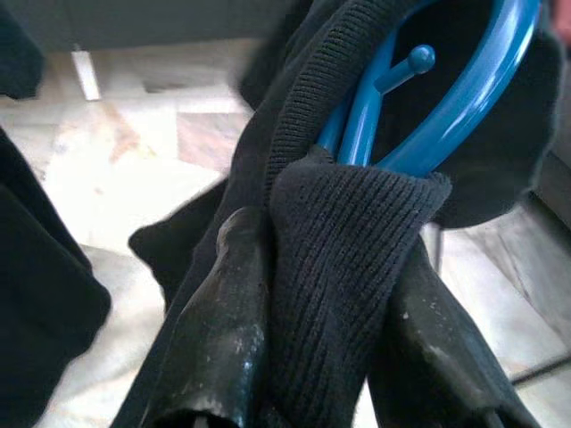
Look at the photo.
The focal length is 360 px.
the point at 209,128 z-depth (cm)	105.6
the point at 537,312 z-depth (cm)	90.8
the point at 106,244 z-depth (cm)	79.4
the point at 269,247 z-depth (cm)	7.2
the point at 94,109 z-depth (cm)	100.9
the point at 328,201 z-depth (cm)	6.3
